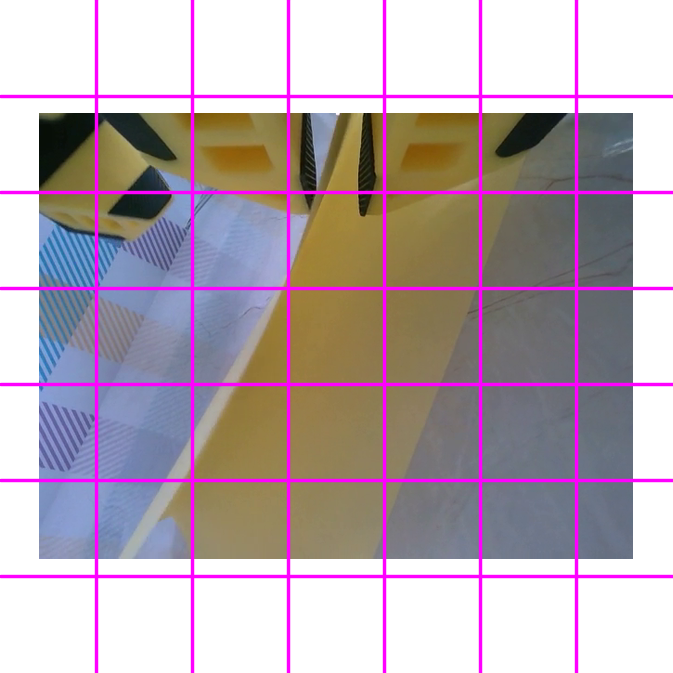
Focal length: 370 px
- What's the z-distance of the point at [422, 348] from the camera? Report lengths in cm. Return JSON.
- {"estimate_cm": 8}
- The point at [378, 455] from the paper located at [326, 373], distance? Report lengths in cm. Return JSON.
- {"estimate_cm": 3}
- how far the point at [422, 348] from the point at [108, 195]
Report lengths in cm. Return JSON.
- {"estimate_cm": 15}
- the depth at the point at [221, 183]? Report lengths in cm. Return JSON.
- {"estimate_cm": 7}
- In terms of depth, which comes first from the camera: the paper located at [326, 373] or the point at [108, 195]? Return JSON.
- {"estimate": "paper located at [326, 373]"}
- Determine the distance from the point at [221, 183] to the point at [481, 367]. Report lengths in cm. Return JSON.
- {"estimate_cm": 6}
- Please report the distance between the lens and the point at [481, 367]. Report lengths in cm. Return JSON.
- {"estimate_cm": 7}
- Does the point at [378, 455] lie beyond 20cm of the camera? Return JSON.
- {"estimate": false}
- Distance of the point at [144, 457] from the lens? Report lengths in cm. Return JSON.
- {"estimate_cm": 23}
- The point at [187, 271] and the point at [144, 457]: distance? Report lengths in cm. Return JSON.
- {"estimate_cm": 25}
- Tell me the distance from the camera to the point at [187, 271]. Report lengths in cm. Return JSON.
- {"estimate_cm": 42}
